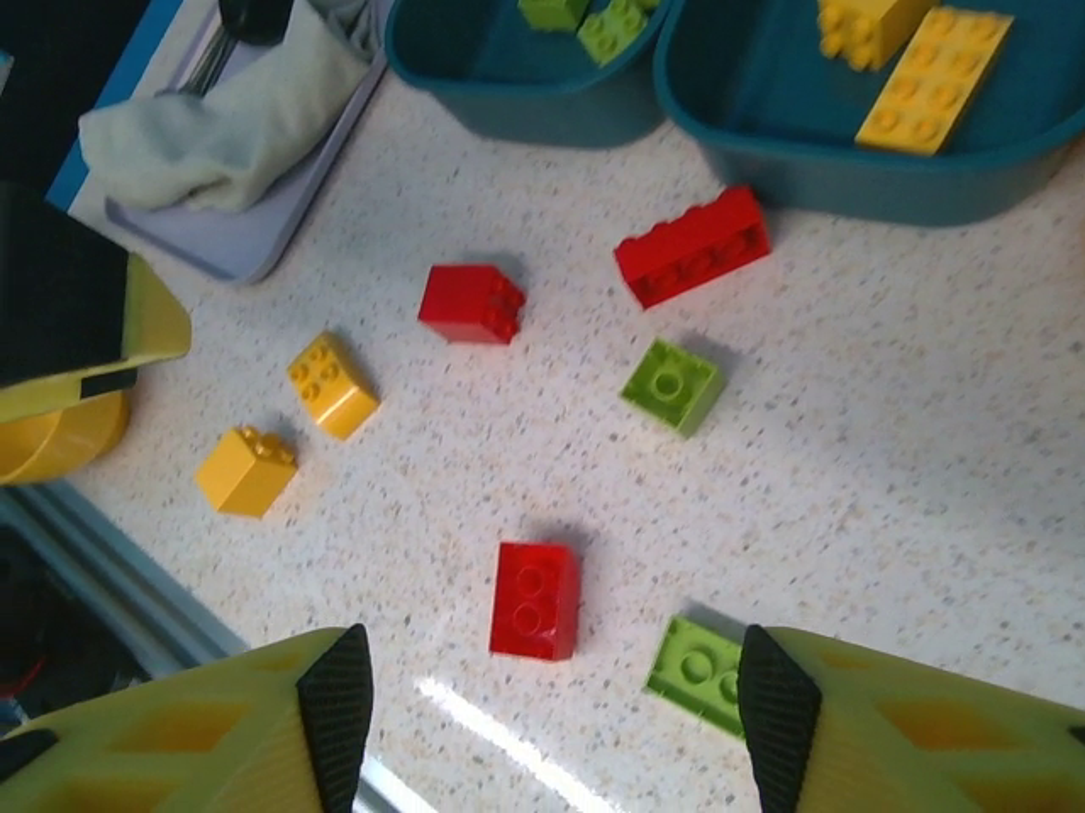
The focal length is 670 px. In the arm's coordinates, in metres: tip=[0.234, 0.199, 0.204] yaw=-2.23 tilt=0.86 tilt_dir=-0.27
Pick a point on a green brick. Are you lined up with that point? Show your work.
Green brick: pixel (704, 669)
Spot straight below the gripper: (750, 640)
Gap right in the image ≈ -0.017 m
Gap up in the image ≈ -0.011 m
Image right, in the arm's axes = (cos(yaw), sin(yaw)) = (cos(-2.23), sin(-2.23)) = (-0.612, -0.790)
Image up, in the arm's axes = (-sin(yaw), cos(yaw)) = (0.790, -0.612)
Move = gap right · image right + gap up · image up = -0.017 · (-0.612, -0.790) + (-0.011) · (0.790, -0.612) = (0.002, 0.020) m
New position = tip + move = (0.234, 0.199) + (0.002, 0.020) = (0.236, 0.219) m
Distance to move = √(0.002² + 0.020²) = 0.02010 m
Lined up (within 0.02 m)? 0.02010 ≥ 0.02, so no
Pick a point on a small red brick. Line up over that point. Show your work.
Small red brick: pixel (534, 597)
Spot straight below the gripper: (750, 640)
Gap right in the image ≈ -0.084 m
Gap up in the image ≈ 0.018 m
Image right, in the arm's axes = (cos(yaw), sin(yaw)) = (cos(-2.23), sin(-2.23)) = (-0.612, -0.790)
Image up, in the arm's axes = (-sin(yaw), cos(yaw)) = (0.790, -0.612)
Move = gap right · image right + gap up · image up = -0.084 · (-0.612, -0.790) + 0.018 · (0.790, -0.612) = (0.066, 0.055) m
New position = tip + move = (0.234, 0.199) + (0.066, 0.055) = (0.300, 0.254) m
Distance to move = √(0.066² + 0.055²) = 0.086 m
Lined up already (within 0.02 m)? 0.086 ≥ 0.02, so no
